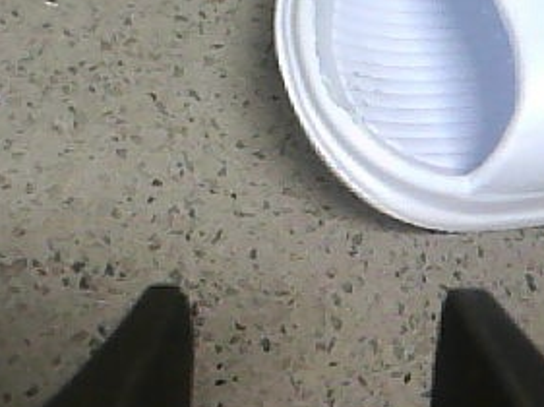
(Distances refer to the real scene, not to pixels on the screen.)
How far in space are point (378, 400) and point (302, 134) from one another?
65mm

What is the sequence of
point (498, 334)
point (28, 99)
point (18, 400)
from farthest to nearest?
point (28, 99), point (18, 400), point (498, 334)

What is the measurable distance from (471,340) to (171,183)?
0.127 meters

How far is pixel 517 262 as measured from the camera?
0.787 feet

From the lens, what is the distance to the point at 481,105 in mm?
220

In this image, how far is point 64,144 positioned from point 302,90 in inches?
2.27

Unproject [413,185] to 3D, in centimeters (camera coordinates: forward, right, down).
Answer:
(20.8, 3.1, -0.4)

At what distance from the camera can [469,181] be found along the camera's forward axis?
0.212 meters

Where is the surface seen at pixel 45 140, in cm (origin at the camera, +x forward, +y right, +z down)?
(22.3, -5.2, -1.5)

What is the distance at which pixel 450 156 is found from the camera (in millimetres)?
215

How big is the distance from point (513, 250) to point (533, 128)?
4.3 centimetres

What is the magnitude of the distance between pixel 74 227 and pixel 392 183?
2.81 inches

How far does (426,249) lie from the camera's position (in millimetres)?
236

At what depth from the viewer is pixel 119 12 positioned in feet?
0.784

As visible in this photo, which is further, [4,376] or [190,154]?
[190,154]

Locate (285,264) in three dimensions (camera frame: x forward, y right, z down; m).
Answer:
(0.226, 0.003, 0.014)

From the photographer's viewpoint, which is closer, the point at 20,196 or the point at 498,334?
the point at 498,334

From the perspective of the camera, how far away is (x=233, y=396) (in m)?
0.213

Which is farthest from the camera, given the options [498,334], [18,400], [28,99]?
[28,99]

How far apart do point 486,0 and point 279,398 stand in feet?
0.336

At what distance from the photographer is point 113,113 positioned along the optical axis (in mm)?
229

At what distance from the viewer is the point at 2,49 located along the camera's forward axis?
22.9cm

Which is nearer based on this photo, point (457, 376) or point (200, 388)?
point (457, 376)
